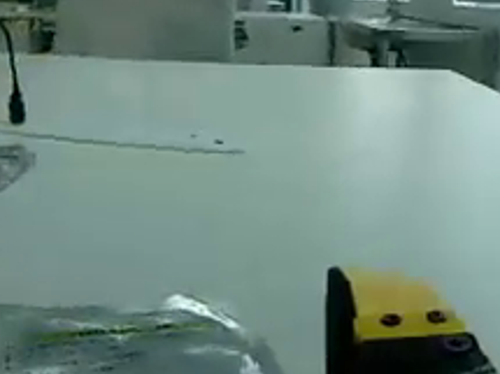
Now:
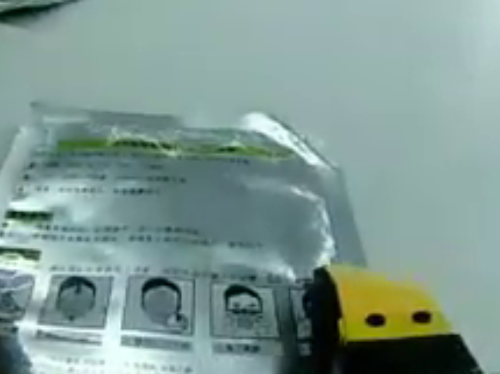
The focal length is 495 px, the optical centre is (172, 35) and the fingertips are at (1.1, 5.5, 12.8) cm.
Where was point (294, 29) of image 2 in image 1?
[187, 214]
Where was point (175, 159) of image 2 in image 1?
[126, 339]
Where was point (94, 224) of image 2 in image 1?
out of view
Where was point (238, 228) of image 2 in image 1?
out of view
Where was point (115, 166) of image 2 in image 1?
[80, 351]
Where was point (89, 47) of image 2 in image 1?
[14, 247]
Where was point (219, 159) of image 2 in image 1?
[160, 335]
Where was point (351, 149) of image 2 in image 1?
[258, 310]
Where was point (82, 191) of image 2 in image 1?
out of view
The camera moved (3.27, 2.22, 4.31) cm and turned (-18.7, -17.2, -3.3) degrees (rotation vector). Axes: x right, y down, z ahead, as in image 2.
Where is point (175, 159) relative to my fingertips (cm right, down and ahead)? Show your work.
In image 1: (126, 339)
Lens distortion: too large to triangulate
Depth ~ 16.7 cm
Right of the camera = (x - centre x) * depth / focal length = (175 - 172) * 16.7 / 495 = 0.1 cm
Down from the camera = (y - centre y) * depth / focal length = (159 - 35) * 16.7 / 495 = 4.2 cm
From the fingertips = (right, down, depth) - fingertips = (0.1, 4.2, 16.7) - (1.1, 5.5, 12.8) = (-1.0, -1.3, 3.9) cm
If I closed now, would that point be between the fingertips? no
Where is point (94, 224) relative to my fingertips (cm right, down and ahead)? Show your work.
In image 1: out of view, so can't triangulate
Depth ~ 13.8 cm
Right of the camera ~ -2.3 cm
Down from the camera ~ 5.6 cm
From the fingertips = (right, down, depth) - fingertips = (-2.3, 5.6, 13.8) - (1.1, 5.5, 12.8) = (-3.4, 0.1, 1.0) cm
If I closed now, would that point be between the fingertips? maybe
